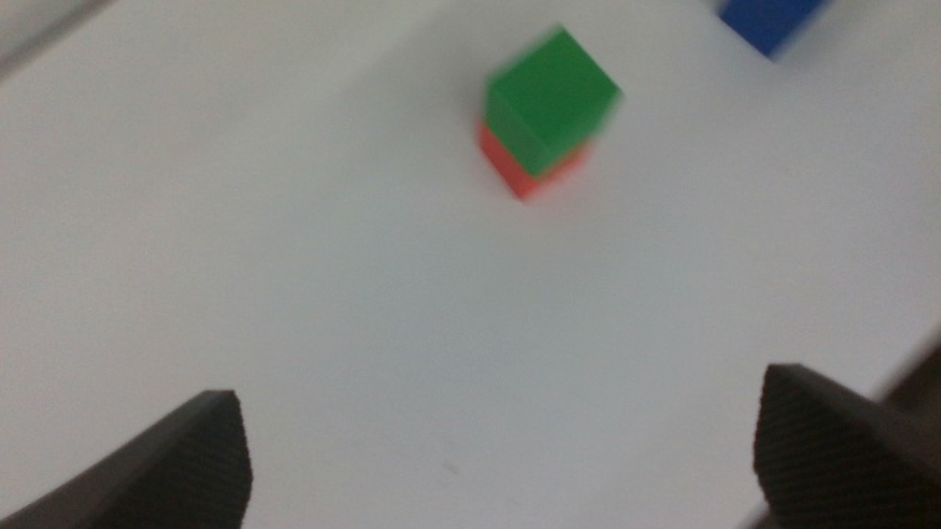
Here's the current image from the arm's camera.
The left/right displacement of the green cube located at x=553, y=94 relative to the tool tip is 4.0 centimetres to the right.
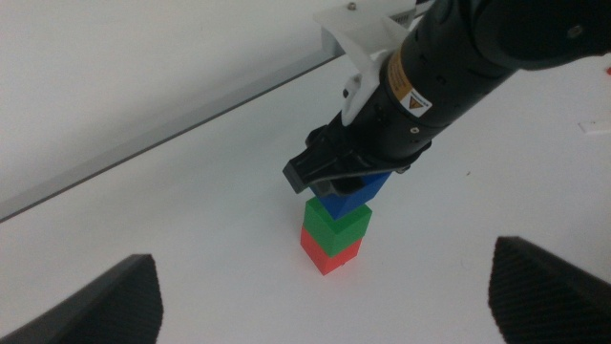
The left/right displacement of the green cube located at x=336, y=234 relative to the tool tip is 2.8 centimetres to the right.
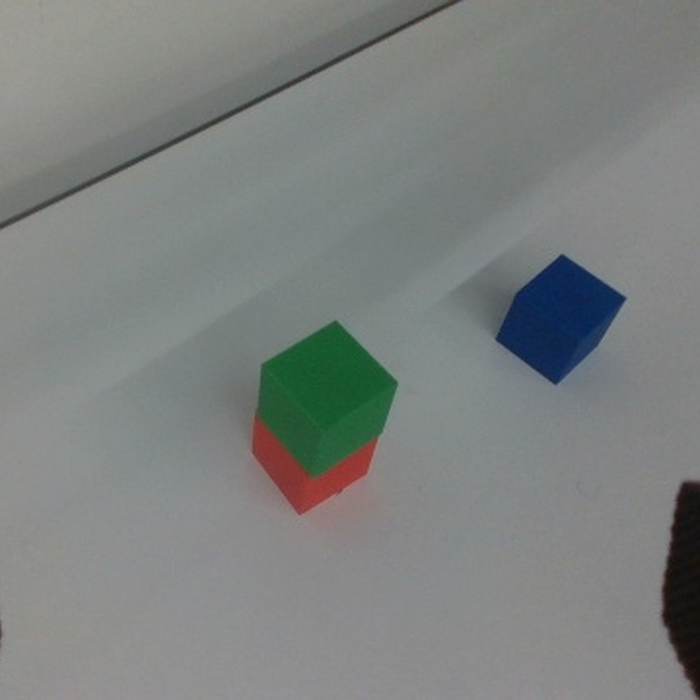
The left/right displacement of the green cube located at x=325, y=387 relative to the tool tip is 1.4 centimetres to the right.
